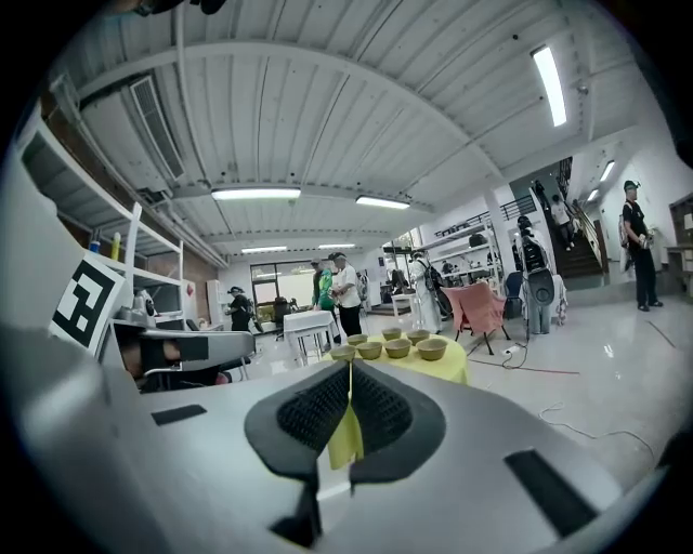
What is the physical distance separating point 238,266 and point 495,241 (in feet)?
24.284

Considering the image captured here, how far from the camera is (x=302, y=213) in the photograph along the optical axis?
142.85 inches

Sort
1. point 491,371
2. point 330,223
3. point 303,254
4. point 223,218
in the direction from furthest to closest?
point 303,254, point 330,223, point 223,218, point 491,371

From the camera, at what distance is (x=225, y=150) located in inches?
59.25

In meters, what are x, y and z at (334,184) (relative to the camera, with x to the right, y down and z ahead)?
(-0.316, -1.772, 2.795)

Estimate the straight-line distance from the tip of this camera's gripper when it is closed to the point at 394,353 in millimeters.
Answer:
584

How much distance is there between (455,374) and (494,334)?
245.2 cm

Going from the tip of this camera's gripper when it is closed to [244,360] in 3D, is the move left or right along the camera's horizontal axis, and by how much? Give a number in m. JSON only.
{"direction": "left", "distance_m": 1.222}

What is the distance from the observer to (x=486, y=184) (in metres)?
2.766

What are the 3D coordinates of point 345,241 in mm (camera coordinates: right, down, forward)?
(-173, -1293, 5556)

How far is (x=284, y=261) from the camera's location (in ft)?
18.245

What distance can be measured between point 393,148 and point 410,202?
1.973m

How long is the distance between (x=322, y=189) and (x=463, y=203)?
3.430m

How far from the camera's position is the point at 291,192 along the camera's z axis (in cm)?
218.6

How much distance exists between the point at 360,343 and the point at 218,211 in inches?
148.27

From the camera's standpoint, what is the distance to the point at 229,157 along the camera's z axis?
162.6 cm

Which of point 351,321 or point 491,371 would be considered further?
point 351,321

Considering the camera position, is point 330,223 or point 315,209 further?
point 330,223

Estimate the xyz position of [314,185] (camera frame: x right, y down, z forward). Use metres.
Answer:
(-0.662, -1.704, 2.697)

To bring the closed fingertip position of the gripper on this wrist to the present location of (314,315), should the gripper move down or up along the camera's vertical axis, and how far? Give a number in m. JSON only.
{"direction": "down", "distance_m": 0.461}

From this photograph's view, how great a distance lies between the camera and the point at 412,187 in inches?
122.83

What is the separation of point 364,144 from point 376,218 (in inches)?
104.69

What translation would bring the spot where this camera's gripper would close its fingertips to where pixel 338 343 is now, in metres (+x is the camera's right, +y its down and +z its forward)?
(-0.236, 1.191, 2.922)

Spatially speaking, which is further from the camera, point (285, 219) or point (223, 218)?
point (285, 219)

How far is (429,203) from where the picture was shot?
397.8 centimetres

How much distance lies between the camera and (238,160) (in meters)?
1.749

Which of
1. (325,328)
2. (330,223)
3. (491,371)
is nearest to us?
(491,371)
